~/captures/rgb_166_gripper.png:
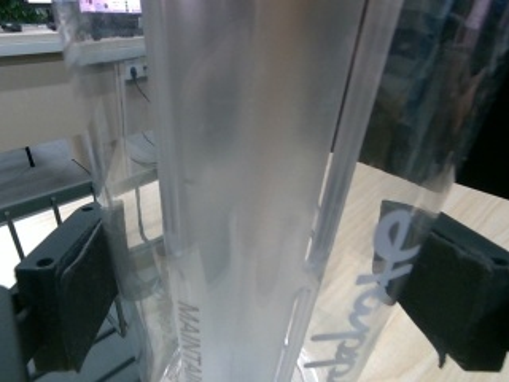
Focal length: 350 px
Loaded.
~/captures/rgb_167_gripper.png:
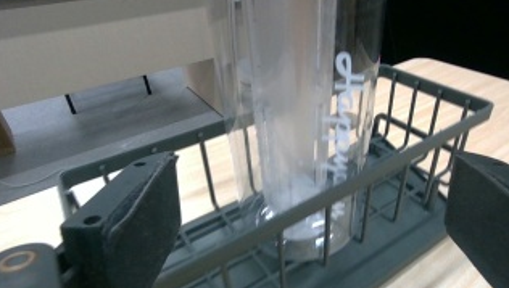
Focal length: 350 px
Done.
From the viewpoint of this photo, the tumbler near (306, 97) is one hundred thirty-three millimetres away.
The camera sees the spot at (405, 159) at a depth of one hundred seventy-one millimetres.
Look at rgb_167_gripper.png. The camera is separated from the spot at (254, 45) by one hundred twenty-six millimetres.
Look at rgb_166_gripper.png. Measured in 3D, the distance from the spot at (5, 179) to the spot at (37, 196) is two thousand thirty-four millimetres.
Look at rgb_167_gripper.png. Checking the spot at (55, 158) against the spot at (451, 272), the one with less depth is the spot at (451, 272).
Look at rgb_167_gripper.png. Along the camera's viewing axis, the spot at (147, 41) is one thousand five hundred twenty millimetres out.
